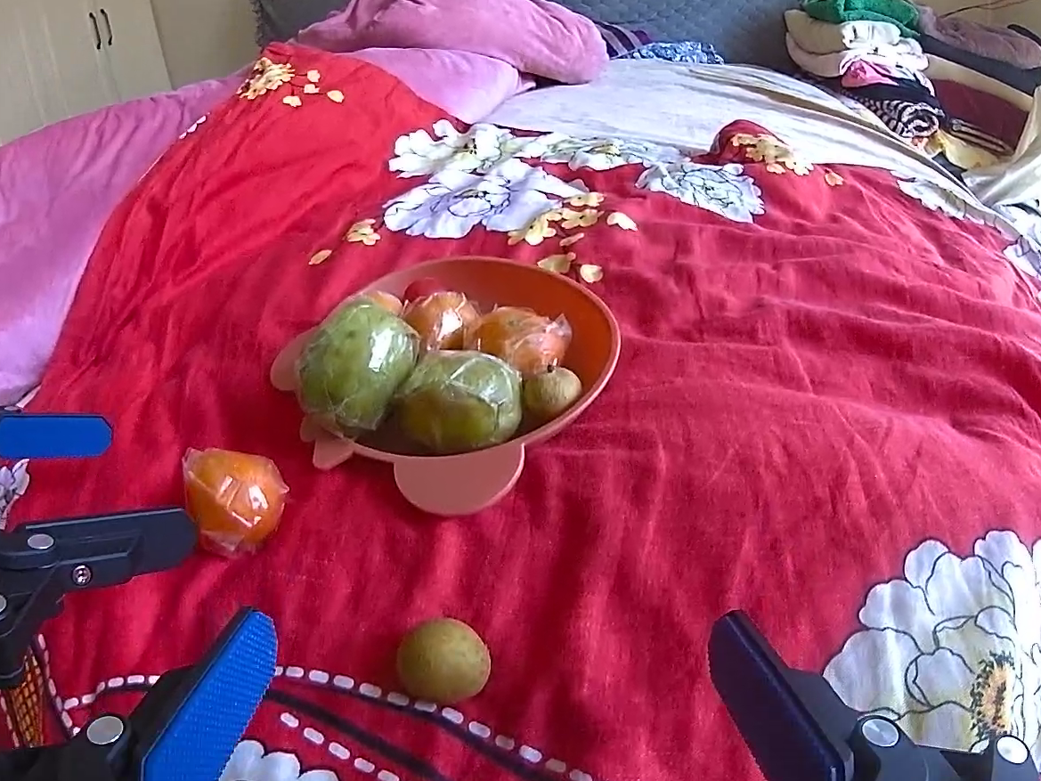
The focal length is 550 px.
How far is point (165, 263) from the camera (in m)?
0.357
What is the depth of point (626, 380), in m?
0.230
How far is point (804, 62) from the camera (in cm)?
120.9
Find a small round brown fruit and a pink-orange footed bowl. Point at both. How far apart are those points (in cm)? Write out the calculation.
Small round brown fruit: pixel (443, 660), depth ≈ 14.6 cm
Pink-orange footed bowl: pixel (600, 323), depth ≈ 23.1 cm
Gap across the image ≈ 13.2 cm
Depth gap = 23.1 − 14.6 = 8.5 cm
Total distance = √(gap across the image² + depth gap²) = √(13.2² + 8.5²) = 15.7 cm
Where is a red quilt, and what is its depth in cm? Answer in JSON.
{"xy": [764, 431], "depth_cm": 18.9}
